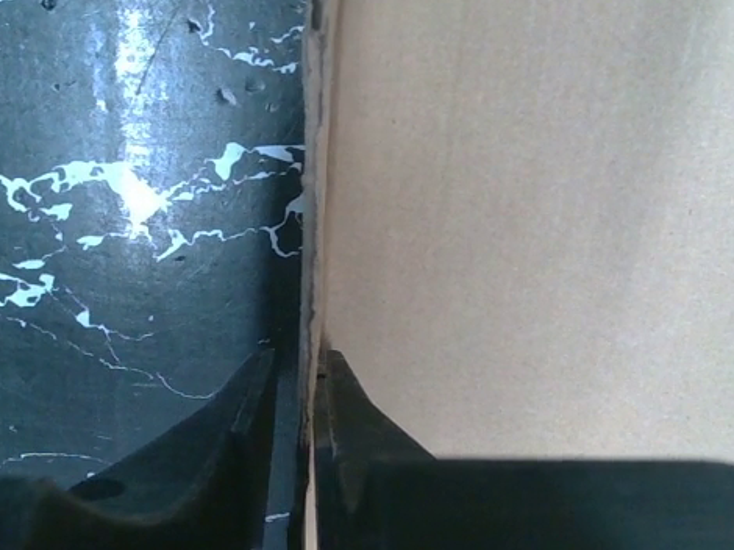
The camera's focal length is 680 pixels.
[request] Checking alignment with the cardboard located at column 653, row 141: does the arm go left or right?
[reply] right
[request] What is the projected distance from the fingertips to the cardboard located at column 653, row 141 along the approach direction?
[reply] 26 mm
